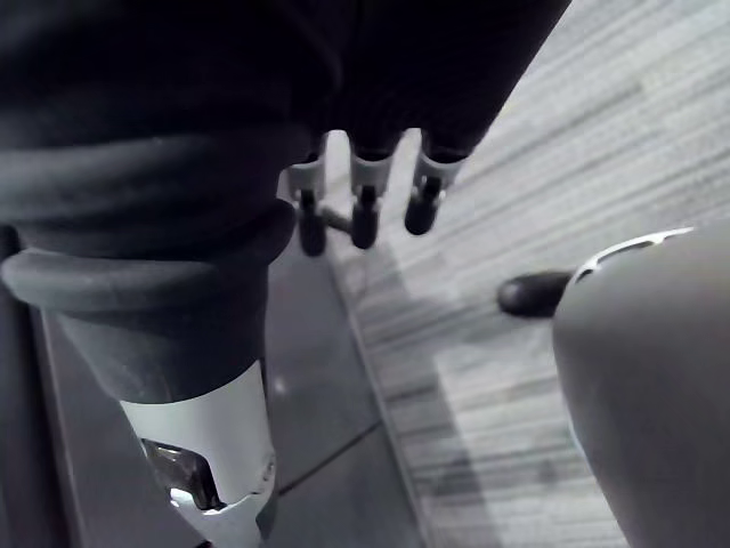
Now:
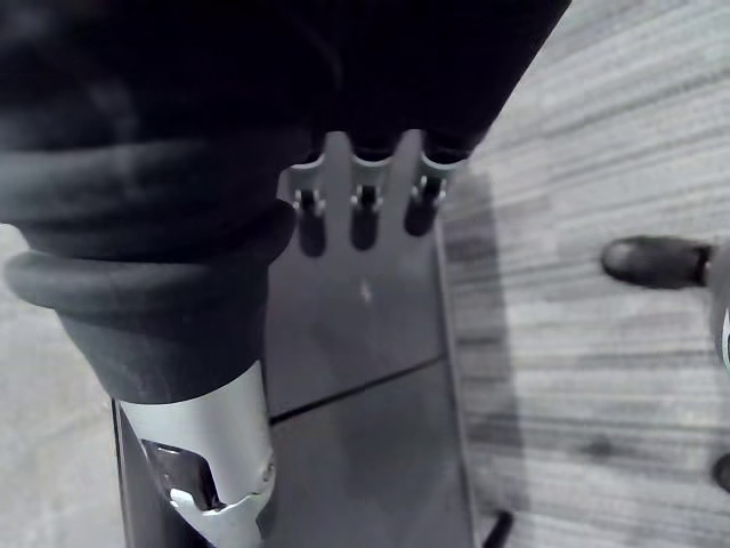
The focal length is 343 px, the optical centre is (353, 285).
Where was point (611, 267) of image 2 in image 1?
[508, 305]
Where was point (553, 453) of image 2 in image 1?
[509, 490]
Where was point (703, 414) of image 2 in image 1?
hidden
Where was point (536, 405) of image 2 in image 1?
[483, 445]
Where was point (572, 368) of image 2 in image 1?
[502, 402]
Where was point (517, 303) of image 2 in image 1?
[440, 349]
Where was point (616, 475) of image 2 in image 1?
[568, 498]
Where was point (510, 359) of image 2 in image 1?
[449, 403]
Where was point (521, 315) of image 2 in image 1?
[447, 360]
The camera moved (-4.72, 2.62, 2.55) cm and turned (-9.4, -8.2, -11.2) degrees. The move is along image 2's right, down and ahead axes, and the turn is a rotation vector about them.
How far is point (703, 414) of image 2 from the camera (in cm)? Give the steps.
Match in image 1: hidden, so can't triangulate
Estimated depth ~ 44.5 cm
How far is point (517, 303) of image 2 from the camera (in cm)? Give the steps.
Match in image 1: (440, 349)
Lens distortion: small
With the camera's turn undone = (440, 349) rotated by (9.4, 8.2, 11.2) degrees = (483, 315)
Disparity in x = 483 - 517 = -34 px
Pixels from centre = 483 - 353 = 130 px
Depth = (focal length * move right - pixels from centre * move ahead) / disparity = (343 * (-4.72) - 130 * 2.55) / (-34) = (-1618.96 - 331.5) / (-34) = -1950.46 / (-34) = 57.4 cm
